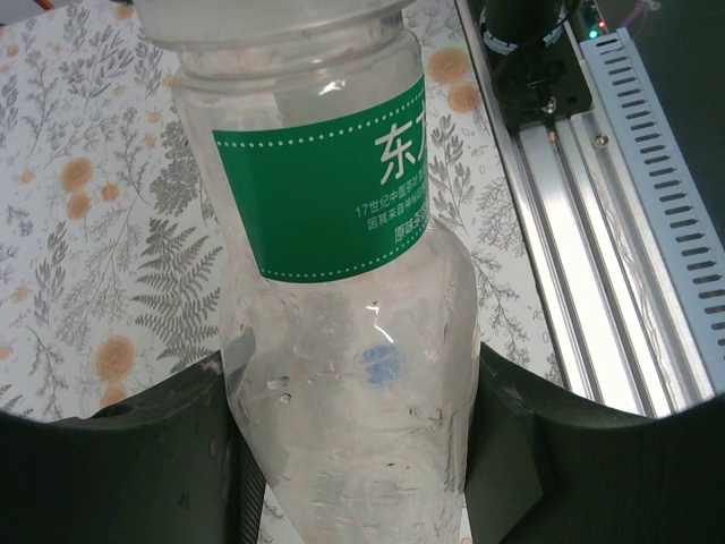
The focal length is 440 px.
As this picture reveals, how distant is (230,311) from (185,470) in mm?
29

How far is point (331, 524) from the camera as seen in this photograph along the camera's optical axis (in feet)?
0.339

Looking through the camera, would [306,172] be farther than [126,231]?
No

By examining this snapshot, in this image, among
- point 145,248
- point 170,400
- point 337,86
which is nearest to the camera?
point 337,86

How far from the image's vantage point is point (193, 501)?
73mm

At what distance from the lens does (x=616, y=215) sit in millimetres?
341

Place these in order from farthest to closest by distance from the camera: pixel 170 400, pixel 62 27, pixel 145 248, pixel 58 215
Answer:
pixel 62 27 > pixel 58 215 > pixel 145 248 > pixel 170 400

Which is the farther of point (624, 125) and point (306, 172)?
point (624, 125)

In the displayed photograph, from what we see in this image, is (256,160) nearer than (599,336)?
Yes

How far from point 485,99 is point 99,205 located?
39.7 cm

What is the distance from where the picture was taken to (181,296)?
0.405 meters

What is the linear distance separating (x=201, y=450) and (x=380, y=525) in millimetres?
49

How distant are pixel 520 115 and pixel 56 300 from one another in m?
0.468

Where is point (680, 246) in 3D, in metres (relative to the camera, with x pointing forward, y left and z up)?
(0.325, -0.238, 0.020)

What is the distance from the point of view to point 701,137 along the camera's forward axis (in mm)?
343

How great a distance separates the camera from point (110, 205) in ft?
1.489

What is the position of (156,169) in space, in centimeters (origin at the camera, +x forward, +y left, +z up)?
(45.3, 20.7, 10.6)

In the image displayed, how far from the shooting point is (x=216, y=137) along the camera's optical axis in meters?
0.061

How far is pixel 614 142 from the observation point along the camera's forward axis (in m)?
0.357

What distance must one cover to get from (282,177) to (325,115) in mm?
11

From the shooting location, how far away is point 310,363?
80 mm

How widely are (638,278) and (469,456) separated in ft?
0.948

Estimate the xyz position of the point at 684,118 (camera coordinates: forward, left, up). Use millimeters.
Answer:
(350, -260, 123)
